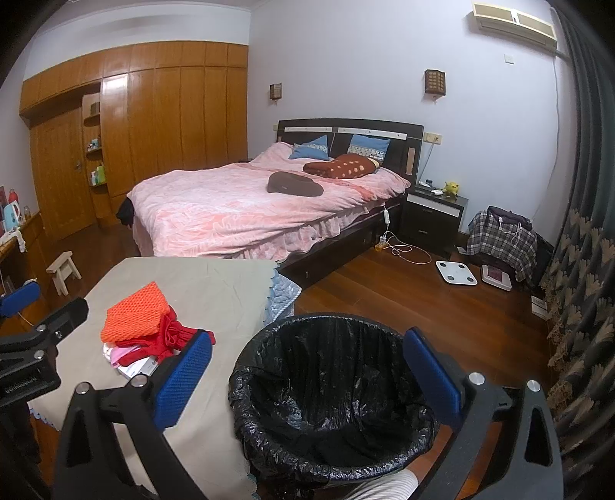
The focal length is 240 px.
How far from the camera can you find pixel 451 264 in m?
1.611

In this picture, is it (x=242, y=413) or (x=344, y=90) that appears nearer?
(x=242, y=413)

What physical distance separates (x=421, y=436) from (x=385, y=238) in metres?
1.732

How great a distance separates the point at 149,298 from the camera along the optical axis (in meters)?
0.415

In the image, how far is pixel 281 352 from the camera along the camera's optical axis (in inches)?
16.56

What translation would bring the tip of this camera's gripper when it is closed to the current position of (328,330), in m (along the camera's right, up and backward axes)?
(0.041, -0.104, -0.342)

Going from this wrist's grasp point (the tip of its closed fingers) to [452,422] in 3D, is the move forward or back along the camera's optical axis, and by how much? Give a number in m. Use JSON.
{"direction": "back", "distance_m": 0.069}

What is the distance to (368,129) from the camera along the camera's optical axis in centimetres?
206.8

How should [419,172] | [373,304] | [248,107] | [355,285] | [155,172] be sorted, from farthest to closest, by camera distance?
1. [248,107]
2. [155,172]
3. [419,172]
4. [355,285]
5. [373,304]

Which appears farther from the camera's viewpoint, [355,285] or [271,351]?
[355,285]

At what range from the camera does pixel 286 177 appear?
1.333 meters

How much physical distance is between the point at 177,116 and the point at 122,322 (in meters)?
3.384

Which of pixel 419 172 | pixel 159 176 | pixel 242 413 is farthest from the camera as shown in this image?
pixel 419 172

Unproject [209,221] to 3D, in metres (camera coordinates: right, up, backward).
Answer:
(-0.406, 0.172, -0.916)

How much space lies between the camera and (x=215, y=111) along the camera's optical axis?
2887 mm

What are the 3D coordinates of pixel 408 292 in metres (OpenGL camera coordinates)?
(0.616, -0.185, -1.353)

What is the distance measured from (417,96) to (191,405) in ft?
8.237

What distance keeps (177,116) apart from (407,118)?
2.951 metres

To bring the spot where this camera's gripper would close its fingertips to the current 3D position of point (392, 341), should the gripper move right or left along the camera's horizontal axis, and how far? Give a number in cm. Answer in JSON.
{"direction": "right", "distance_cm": 16.8}

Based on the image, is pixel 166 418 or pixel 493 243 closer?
pixel 166 418

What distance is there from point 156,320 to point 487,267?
6.860 ft

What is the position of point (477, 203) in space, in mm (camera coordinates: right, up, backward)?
(1492, 518, -1642)

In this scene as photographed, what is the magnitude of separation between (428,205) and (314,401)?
1703 mm

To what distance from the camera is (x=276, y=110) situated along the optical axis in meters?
2.857

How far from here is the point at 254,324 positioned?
47.1cm

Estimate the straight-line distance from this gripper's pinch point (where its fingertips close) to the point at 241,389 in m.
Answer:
0.240

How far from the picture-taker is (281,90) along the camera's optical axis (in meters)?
2.637
